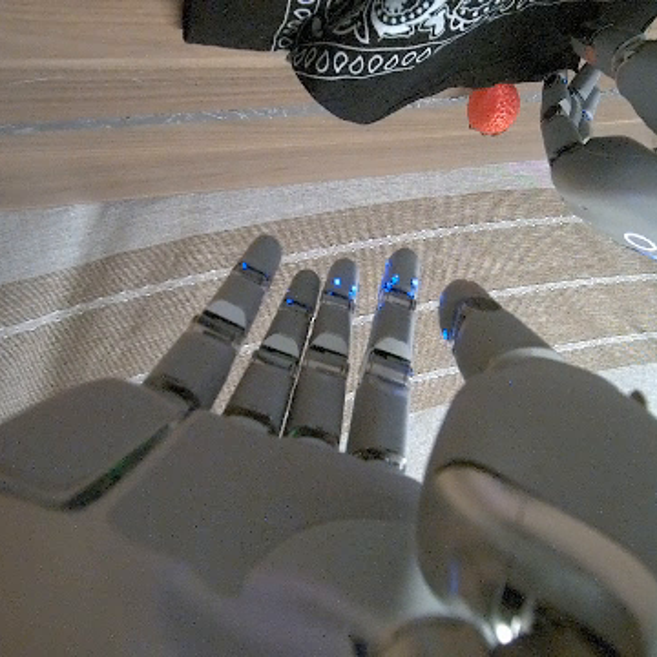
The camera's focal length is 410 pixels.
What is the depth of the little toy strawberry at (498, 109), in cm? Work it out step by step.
True span ≈ 4.2 cm
Edges: (468, 109), (519, 109)
Apparent span = 519 - 468 = 51 px
Depth = focal length * true span / apparent span = 410 * 4.2 / 51 = 33.8 cm
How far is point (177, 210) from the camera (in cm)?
58.7
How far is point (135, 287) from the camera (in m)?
0.584
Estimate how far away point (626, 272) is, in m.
0.785
